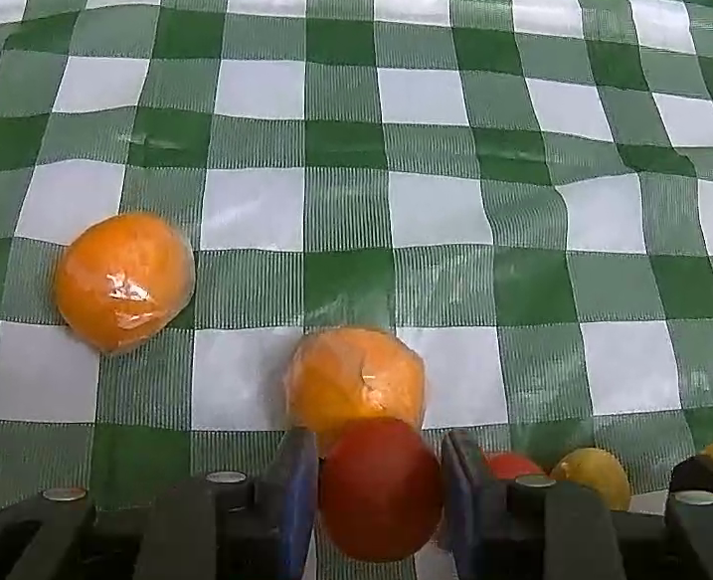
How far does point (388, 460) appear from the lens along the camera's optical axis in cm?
13.6

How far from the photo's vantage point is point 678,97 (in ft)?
0.961

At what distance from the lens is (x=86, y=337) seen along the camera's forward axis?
19.0cm

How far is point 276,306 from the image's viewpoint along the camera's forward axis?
0.218 meters

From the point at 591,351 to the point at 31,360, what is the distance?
16.9cm

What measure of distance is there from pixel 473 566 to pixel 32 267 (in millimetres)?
167

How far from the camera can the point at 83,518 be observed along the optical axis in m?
0.088

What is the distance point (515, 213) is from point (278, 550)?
172 mm

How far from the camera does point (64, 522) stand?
0.086 m

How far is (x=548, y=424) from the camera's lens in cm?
21.3

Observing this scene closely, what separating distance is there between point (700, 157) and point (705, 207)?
0.087 ft

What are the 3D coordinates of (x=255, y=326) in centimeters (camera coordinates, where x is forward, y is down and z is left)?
(21.5, 1.1, 3.0)

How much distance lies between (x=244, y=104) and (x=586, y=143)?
0.424 feet

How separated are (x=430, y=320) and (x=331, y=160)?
6.6 cm

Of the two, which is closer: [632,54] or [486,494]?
[486,494]

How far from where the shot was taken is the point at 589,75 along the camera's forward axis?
0.290m

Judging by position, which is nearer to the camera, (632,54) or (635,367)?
(635,367)

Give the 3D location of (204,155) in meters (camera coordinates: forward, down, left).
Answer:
(0.241, -0.045, 0.051)

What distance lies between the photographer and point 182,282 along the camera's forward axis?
0.198 m

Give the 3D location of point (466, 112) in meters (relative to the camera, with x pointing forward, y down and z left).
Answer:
(0.268, -0.066, -0.041)

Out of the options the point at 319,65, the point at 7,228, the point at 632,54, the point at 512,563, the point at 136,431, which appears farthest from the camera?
the point at 632,54

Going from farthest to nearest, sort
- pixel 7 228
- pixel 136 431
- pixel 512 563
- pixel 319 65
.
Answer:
pixel 319 65
pixel 7 228
pixel 136 431
pixel 512 563

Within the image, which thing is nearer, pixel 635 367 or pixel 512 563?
pixel 512 563
